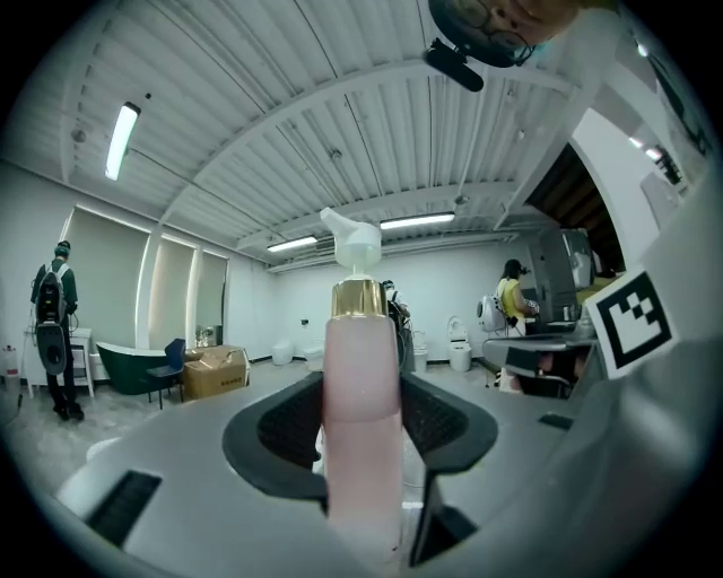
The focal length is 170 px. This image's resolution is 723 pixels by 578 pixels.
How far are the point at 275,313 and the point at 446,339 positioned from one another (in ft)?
15.069

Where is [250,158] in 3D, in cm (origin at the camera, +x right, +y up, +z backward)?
(-129.7, 153.4, -153.4)

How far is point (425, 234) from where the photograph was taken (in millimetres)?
3774

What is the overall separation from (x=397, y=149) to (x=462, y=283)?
2926 mm

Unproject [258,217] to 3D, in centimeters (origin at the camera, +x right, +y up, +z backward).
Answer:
(-185.4, 129.0, -272.9)

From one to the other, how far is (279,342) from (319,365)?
1.412 meters

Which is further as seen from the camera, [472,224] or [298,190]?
[472,224]

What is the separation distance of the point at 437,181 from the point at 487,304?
1.823 meters

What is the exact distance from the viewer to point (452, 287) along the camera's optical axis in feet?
11.347

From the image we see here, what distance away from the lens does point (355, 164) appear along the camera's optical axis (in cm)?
186.6

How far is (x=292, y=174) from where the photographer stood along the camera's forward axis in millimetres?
1913

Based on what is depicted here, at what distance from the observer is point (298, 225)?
2.875 meters

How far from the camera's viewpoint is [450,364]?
317.1cm

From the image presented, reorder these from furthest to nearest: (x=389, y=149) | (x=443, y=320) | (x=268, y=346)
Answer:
(x=268, y=346)
(x=443, y=320)
(x=389, y=149)

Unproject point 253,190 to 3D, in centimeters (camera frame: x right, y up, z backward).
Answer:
(-154.6, 142.5, -206.2)

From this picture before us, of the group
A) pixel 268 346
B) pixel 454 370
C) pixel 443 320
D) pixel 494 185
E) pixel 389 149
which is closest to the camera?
pixel 389 149

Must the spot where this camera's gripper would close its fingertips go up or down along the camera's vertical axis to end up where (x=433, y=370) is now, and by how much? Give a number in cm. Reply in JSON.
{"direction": "down", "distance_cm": 153.3}

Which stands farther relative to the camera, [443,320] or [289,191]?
[443,320]

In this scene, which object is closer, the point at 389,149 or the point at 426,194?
the point at 389,149

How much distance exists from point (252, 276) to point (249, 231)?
1.445m

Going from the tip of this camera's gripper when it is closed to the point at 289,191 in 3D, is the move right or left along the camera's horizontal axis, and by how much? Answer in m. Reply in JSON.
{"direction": "left", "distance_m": 1.040}

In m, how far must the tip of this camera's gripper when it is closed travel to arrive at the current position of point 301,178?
2.570

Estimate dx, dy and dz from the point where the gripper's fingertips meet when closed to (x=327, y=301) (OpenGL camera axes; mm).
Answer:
(-854, -303, -4215)

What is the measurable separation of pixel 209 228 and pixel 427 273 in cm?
474.7

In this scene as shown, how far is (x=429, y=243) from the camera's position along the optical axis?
131.83 inches

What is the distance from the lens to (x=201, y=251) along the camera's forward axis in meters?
2.873

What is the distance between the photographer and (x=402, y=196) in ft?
7.739
